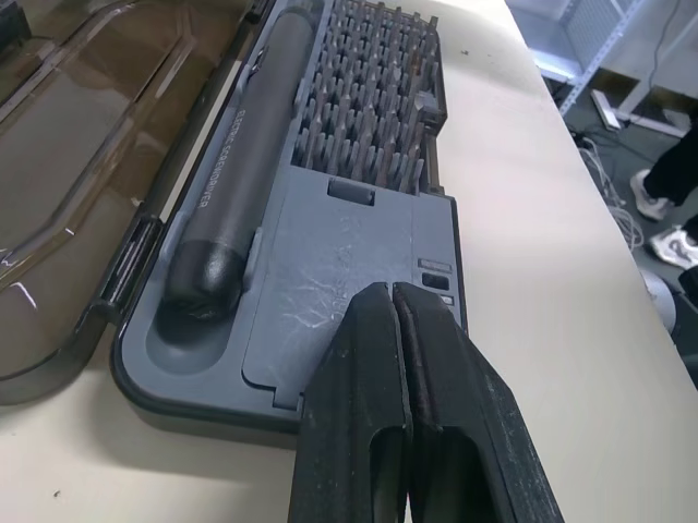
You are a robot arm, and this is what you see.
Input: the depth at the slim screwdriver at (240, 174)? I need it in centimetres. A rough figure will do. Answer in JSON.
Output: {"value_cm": 11}
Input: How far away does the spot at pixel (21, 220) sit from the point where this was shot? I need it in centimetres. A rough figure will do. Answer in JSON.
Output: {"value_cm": 10}
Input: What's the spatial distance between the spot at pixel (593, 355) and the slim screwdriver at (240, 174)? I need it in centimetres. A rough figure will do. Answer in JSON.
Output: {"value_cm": 12}
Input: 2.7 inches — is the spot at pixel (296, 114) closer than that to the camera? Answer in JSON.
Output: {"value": false}
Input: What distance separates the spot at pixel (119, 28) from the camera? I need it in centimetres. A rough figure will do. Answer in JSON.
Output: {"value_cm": 16}
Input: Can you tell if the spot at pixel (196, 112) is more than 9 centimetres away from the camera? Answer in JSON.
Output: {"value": true}
